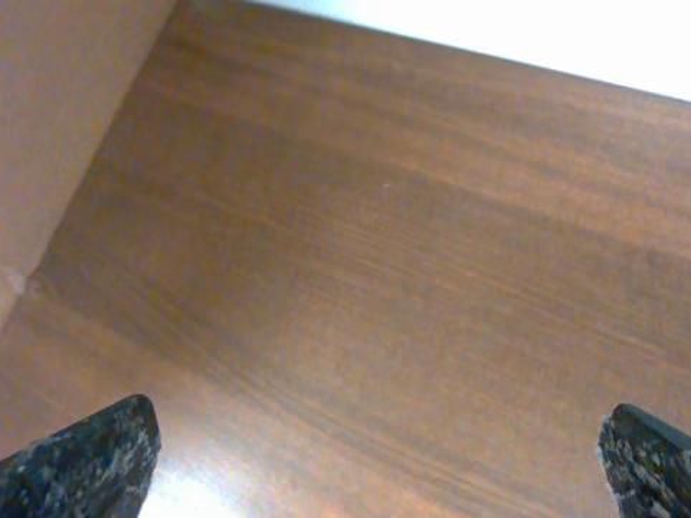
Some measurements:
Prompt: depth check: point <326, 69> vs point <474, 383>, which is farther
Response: point <326, 69>

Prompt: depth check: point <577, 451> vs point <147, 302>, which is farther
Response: point <147, 302>

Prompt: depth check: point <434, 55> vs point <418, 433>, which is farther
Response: point <434, 55>

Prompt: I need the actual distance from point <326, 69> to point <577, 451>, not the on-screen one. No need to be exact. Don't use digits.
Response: four hundred seventy millimetres

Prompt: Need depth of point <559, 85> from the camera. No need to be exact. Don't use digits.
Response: four hundred fifty-four millimetres

